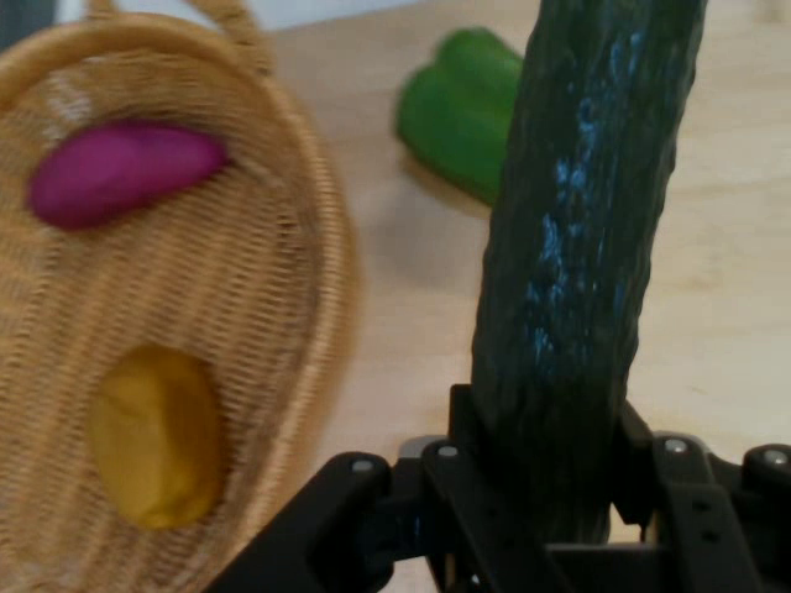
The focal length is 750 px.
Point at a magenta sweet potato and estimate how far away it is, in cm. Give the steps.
Pixel: (121, 171)
Endpoints: (28, 204), (203, 133)
Apparent size = √((203 − 28)² + (204 − 133)²) = 189 px
Real size ≈ 9.8 cm
Depth = focal length × real size ÷ apparent size = 750 × 9.8 ÷ 189 = 38.9 cm
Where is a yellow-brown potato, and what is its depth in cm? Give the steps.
Pixel: (155, 433)
Endpoints: (137, 348), (178, 528)
Apparent size = √((178 − 137)² + (528 − 348)²) = 185 px
Real size ≈ 9.8 cm
Depth = focal length × real size ÷ apparent size = 750 × 9.8 ÷ 185 = 39.7 cm
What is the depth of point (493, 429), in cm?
15.4
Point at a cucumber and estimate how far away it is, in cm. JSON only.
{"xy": [581, 260], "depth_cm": 14.1}
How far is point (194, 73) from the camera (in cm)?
39.2
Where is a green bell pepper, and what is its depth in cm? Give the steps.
Pixel: (464, 104)
Endpoints: (440, 177), (474, 28)
Apparent size = √((474 − 440)² + (177 − 28)²) = 153 px
Real size ≈ 6.6 cm
Depth = focal length × real size ÷ apparent size = 750 × 6.6 ÷ 153 = 32.4 cm
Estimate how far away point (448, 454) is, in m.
0.132
